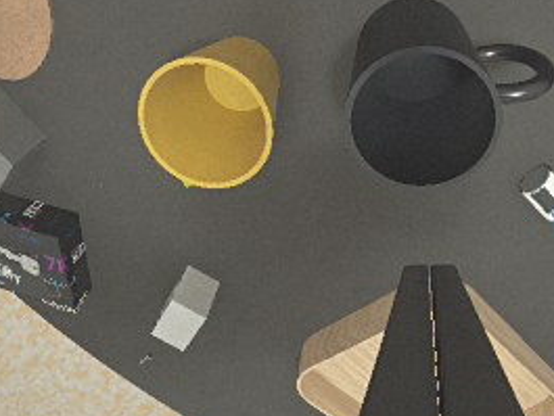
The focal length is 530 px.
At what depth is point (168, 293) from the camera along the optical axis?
1.523 feet

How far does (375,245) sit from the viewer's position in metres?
0.39

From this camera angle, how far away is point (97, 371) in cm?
195.4

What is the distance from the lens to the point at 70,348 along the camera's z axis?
6.262 feet

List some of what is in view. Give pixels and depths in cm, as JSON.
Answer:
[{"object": "cup", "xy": [212, 113], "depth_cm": 33.7}, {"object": "block", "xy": [187, 308], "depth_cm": 40.7}, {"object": "mug", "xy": [429, 97], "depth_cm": 31.6}]

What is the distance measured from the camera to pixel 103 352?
1.768 feet
